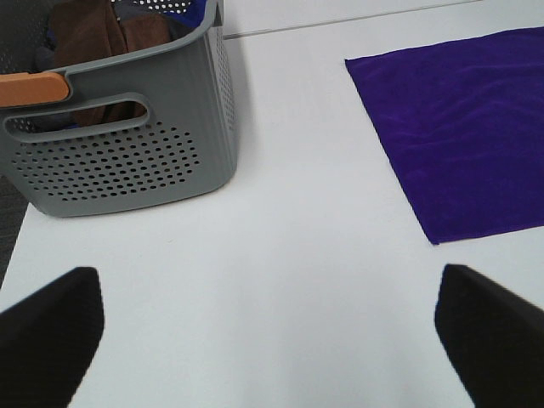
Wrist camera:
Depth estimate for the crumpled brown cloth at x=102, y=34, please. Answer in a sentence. The crumpled brown cloth at x=102, y=34 has a depth from the camera of 50.3 centimeters.
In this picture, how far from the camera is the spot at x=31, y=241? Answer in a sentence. Relative to the camera, the spot at x=31, y=241 sits at a depth of 46.8 centimeters.
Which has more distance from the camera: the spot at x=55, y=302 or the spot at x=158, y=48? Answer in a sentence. In this photo, of the spot at x=158, y=48 and the spot at x=55, y=302, the more distant one is the spot at x=158, y=48.
